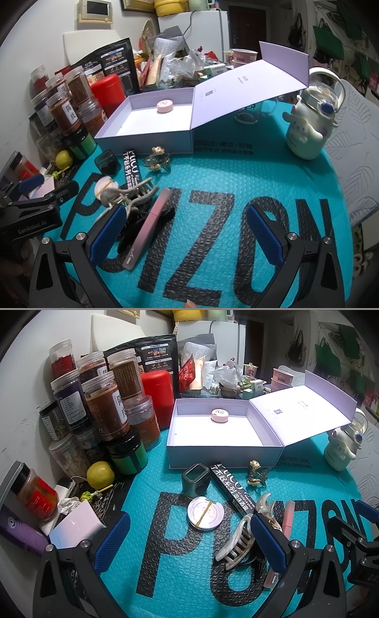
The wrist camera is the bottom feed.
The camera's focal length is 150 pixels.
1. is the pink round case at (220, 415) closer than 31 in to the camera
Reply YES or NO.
YES
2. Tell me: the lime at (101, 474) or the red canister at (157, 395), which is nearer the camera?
The lime, I think.
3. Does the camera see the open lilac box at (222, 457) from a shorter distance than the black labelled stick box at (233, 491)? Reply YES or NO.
NO
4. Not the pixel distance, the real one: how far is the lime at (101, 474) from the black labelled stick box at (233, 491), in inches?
Roughly 9.2 in.
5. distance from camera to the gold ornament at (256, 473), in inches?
Approximately 9.0 in.
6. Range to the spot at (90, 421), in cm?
The depth is 21.6 cm.
